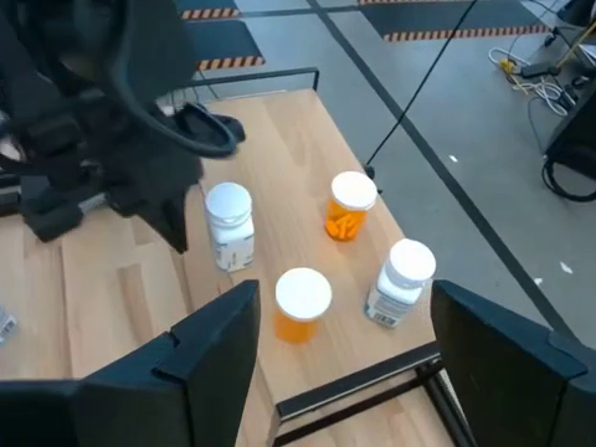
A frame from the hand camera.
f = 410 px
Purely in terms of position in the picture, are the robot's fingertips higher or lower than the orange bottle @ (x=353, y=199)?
In the picture, the robot's fingertips appear lower than the orange bottle @ (x=353, y=199).

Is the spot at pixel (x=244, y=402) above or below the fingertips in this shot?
The spot at pixel (x=244, y=402) appears below the fingertips in the shot.

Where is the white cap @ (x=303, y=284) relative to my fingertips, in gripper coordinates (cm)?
Go 1.8 cm left, 10.3 cm down and 19.2 cm forward.

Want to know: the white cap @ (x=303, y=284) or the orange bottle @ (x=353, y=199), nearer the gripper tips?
Should be the white cap.

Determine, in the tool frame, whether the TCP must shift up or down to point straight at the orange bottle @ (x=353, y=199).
Go down.

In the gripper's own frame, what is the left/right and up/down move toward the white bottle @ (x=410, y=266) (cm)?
Shift 6.9 cm right and 9.1 cm down.

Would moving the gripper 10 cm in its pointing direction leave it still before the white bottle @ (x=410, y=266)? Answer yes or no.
yes

